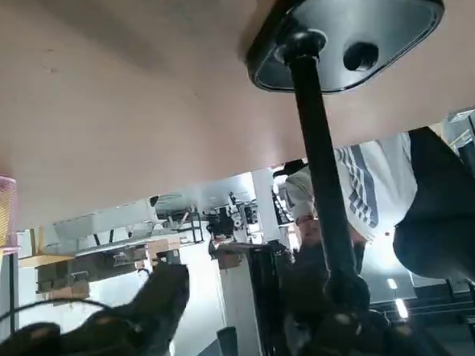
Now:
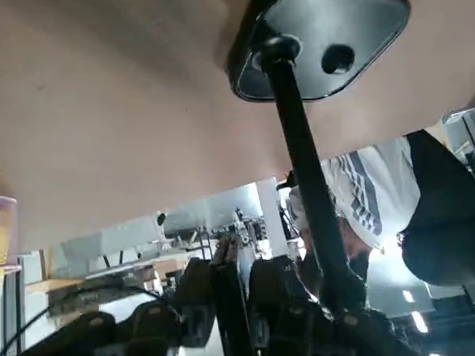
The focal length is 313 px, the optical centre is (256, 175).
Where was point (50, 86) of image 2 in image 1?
[63, 70]
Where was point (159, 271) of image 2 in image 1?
[150, 251]
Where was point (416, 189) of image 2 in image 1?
[414, 183]
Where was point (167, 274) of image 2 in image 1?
[158, 254]
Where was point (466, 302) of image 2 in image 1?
[447, 291]
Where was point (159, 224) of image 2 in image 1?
[152, 205]
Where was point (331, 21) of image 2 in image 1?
[361, 18]
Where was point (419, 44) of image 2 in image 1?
[441, 44]
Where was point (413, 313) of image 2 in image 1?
[396, 300]
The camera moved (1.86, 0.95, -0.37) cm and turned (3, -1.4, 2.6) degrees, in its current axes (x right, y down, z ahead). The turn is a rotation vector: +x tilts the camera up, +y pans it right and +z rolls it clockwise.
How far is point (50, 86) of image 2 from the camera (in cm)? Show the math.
Same point in image 1: (63, 70)
Lens distortion: small
With the camera's turn undone = (63, 70) rotated by (-3, 1.4, -2.6) degrees = (72, 98)
Parallax in x = 72 - 50 = 22 px
Pixels from centre = 72 - 256 = -184 px
Depth = (focal length × move right - pixels from centre × move ahead) / parallax = (313 × 1.86 - (-184) × (-0.37)) / 22 = (582.18 - 68.08) / 22 = 514.1 / 22 = 23.4 cm
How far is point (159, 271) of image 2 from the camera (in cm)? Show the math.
Same point in image 1: (150, 251)
Lens distortion: small
With the camera's turn undone = (150, 251) rotated by (-3, 1.4, -2.6) degrees = (161, 273)
Parallax in x = 161 - 159 = 2 px, too small to triangulate
Depth by eye ≈ 272.6 cm
